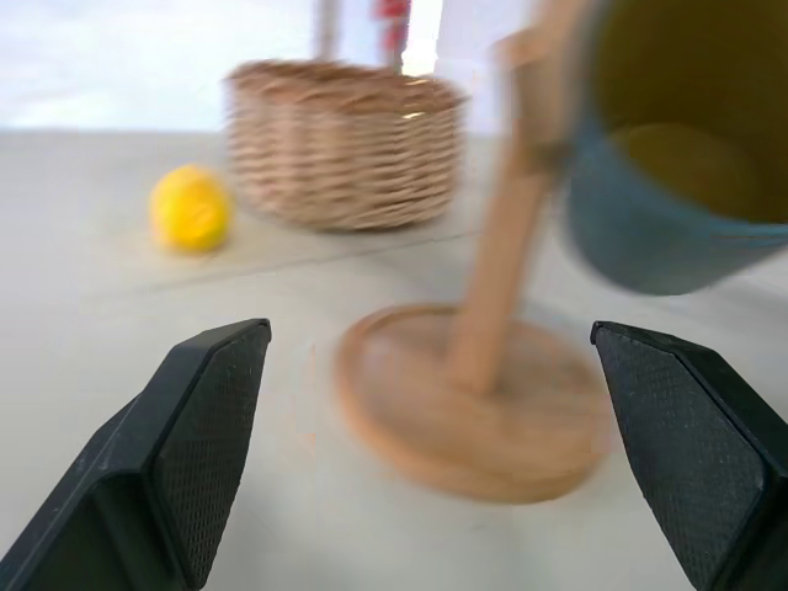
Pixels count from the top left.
is the yellow fruit at (190, 200) thinner than 0.04 meters across
Write 1 for yes and 0 for no.
Answer: 0
camera to the yellow fruit at (190, 200) distance pls
Answer: 0.311 meters
